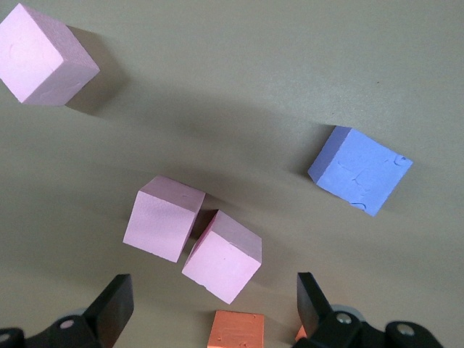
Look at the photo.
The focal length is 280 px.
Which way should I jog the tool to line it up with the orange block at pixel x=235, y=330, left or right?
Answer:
right
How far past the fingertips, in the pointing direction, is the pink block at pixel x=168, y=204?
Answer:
0.109 m
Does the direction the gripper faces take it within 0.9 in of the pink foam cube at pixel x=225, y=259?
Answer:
no
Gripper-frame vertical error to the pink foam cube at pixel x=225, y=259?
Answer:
down 0.037 m
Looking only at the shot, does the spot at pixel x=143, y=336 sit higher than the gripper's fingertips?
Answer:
no
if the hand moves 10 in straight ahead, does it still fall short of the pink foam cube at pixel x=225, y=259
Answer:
no
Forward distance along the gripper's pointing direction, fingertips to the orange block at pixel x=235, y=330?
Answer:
0.151 m
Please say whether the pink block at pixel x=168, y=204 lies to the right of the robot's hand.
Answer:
no
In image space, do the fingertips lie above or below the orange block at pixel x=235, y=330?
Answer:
above
